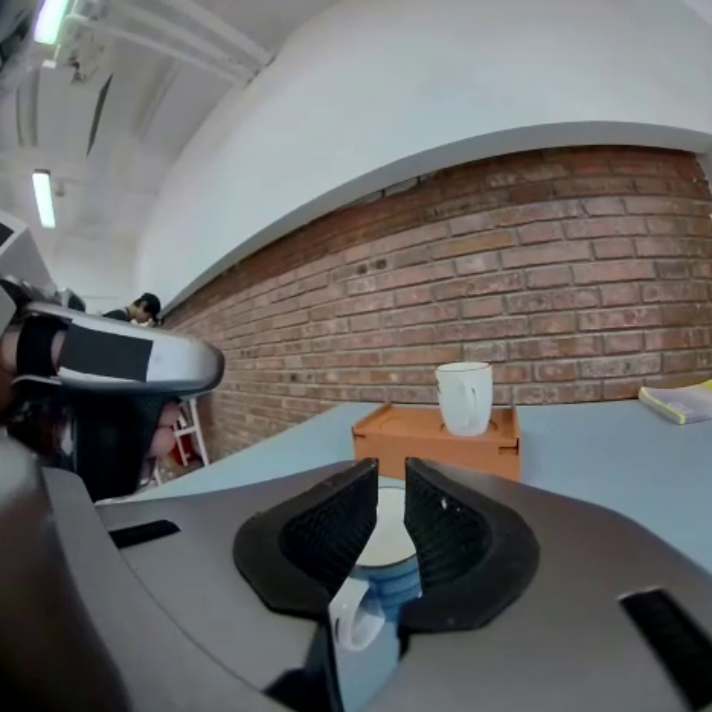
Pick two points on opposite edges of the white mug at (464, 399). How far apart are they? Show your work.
Actual size ≈ 6.8 cm
Edge pixels: (438, 399), (491, 399)
Size in the image = 491 - 438 = 53 px
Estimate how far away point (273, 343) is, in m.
0.955
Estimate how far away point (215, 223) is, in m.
0.938
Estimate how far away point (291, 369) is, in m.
0.911
